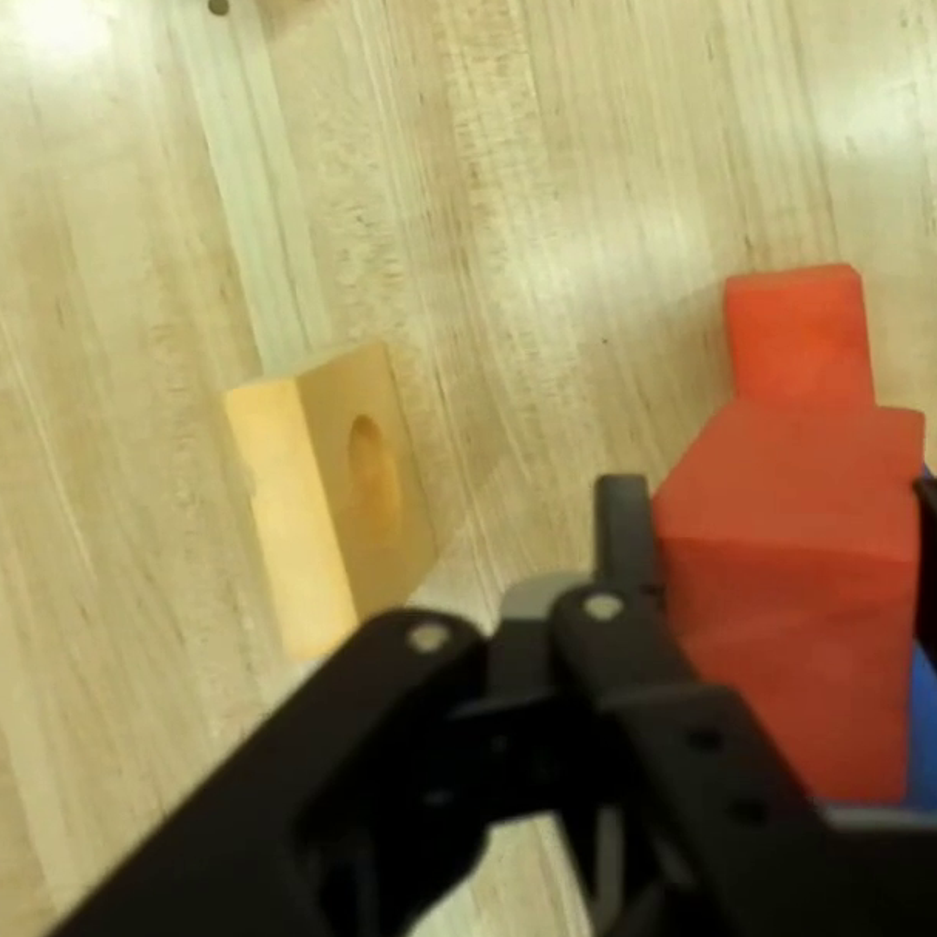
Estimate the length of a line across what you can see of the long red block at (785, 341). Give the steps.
Real span ~ 3.7 cm
Opposite edges: (729, 348), (867, 333)
Apparent span = sqrt((867 - 729)**2 + (348 - 333)**2) = 139 px
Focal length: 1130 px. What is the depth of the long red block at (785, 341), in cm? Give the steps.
Depth = focal length * real span / apparent span = 1130 * 3.7 / 139 = 30.1 cm
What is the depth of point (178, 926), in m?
0.080
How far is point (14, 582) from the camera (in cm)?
39.7
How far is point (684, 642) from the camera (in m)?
0.154
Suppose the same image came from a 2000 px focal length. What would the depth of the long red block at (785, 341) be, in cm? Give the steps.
Depth = focal length * real span / apparent span = 2000 * 3.7 / 139 = 53.2 cm
